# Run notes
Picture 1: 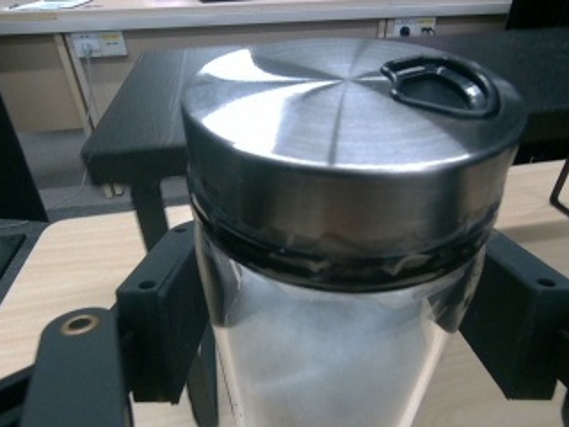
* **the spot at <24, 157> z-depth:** 1142 millimetres
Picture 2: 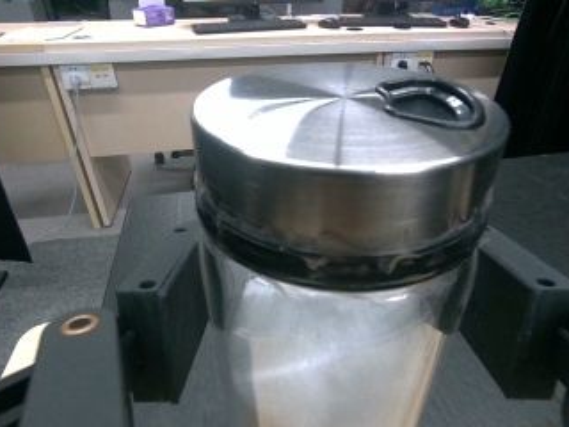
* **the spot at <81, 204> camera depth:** 1786 millimetres
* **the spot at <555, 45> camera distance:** 1184 millimetres
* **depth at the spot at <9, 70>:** 1236 millimetres
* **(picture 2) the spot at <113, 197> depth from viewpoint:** 1700 millimetres
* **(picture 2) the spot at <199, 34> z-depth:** 1378 millimetres
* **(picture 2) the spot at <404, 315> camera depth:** 64 millimetres
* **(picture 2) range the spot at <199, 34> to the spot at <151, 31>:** 194 millimetres
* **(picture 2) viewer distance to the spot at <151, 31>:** 1425 millimetres
